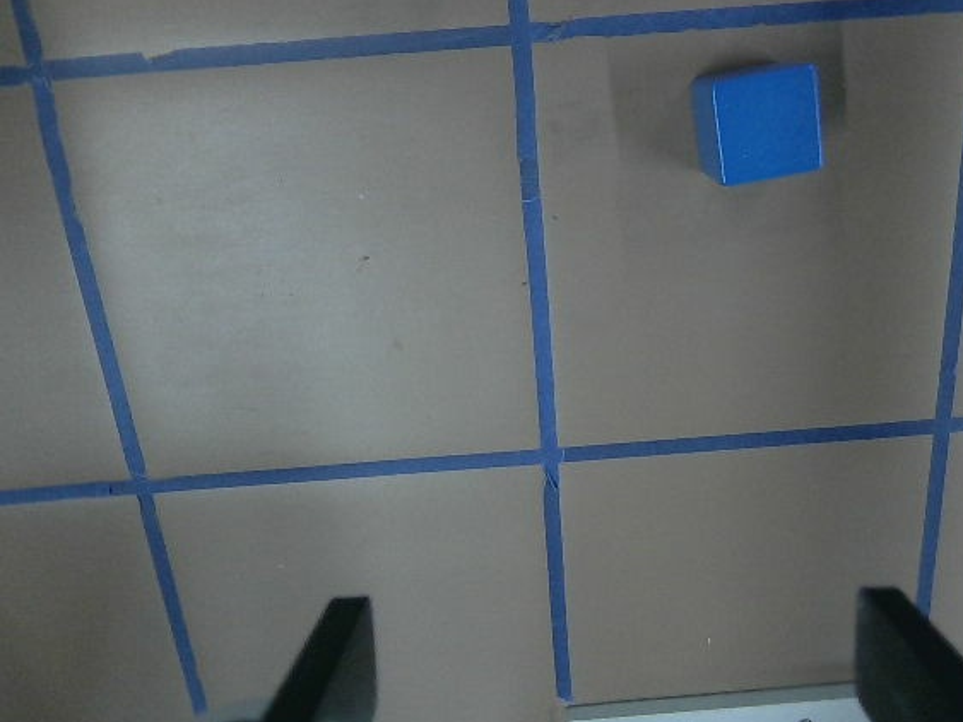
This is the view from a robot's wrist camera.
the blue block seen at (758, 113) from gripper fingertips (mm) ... 272
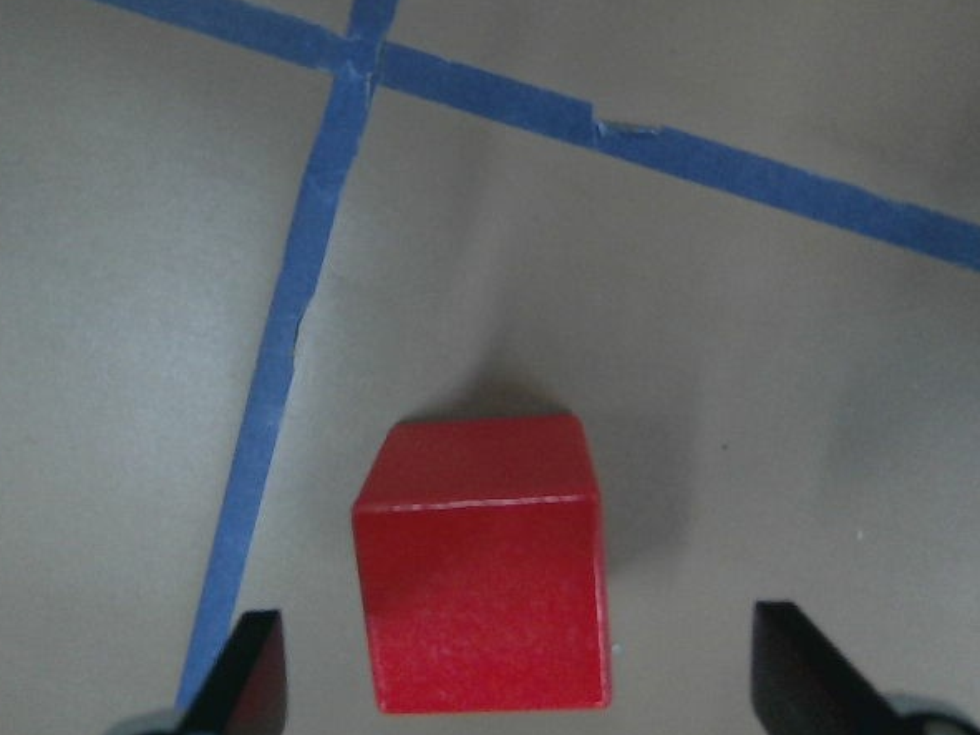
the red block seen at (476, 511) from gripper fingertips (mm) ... 29
